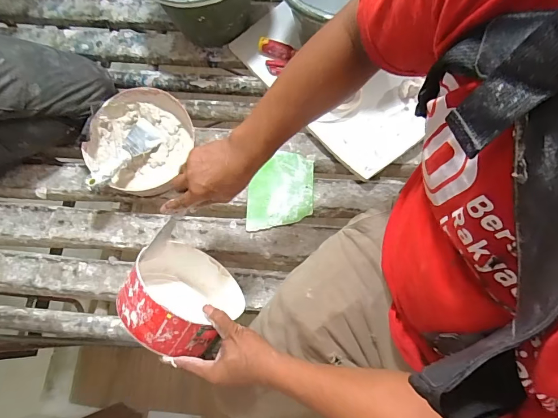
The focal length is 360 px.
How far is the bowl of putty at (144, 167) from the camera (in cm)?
72.1
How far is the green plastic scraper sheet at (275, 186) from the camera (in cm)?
71.6
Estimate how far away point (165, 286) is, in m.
0.535
